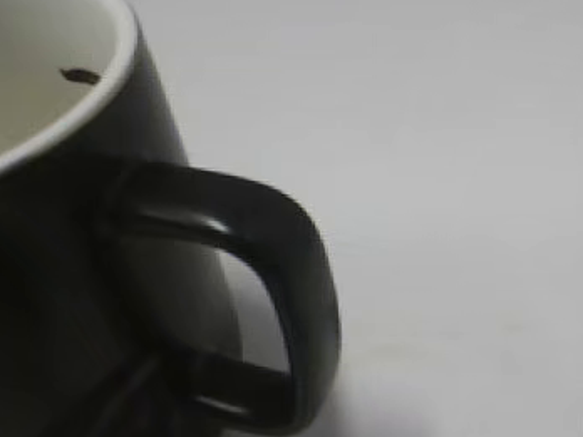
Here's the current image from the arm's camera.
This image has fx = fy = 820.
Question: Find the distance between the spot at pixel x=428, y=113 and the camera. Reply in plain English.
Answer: Looking through the camera, the spot at pixel x=428, y=113 is about 26.5 cm away.

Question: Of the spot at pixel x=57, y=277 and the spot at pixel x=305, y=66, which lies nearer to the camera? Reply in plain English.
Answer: Comparing the spot at pixel x=57, y=277 with the spot at pixel x=305, y=66, the nearer to the camera is the spot at pixel x=57, y=277.

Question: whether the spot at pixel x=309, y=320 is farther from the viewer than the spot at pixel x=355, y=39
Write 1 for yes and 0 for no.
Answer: 0

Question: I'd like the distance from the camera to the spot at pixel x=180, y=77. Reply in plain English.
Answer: In this image, the depth of the spot at pixel x=180, y=77 is roughly 29.4 cm.

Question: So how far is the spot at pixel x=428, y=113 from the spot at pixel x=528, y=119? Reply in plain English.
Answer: The spot at pixel x=528, y=119 lies at a distance from the spot at pixel x=428, y=113 of about 3.2 cm.

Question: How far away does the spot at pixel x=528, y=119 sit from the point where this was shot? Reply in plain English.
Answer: The distance between the lens and the spot at pixel x=528, y=119 is 25.7 cm.

